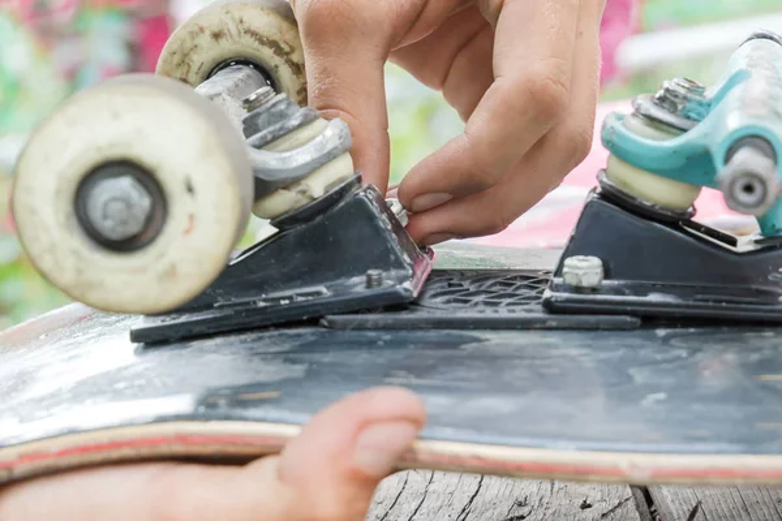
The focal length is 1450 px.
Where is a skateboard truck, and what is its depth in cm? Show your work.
Location: (308, 236)
Edges: (274, 324), (331, 121)
Apparent size = √((331 − 274)² + (324 − 121)²) = 211 px
True size ≈ 5.2 cm
Distance = focal length × true size / apparent size = 1450 × 5.2 / 211 = 35.7 cm
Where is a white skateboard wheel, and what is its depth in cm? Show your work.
Location: (144, 160)
Edges: (47, 278), (219, 111)
Apparent size = √((219 − 47)² + (278 − 111)²) = 240 px
True size ≈ 5.1 cm
Distance = focal length × true size / apparent size = 1450 × 5.1 / 240 = 30.8 cm
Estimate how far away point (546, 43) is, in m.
0.42
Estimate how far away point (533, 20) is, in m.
0.43
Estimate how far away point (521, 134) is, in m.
0.42
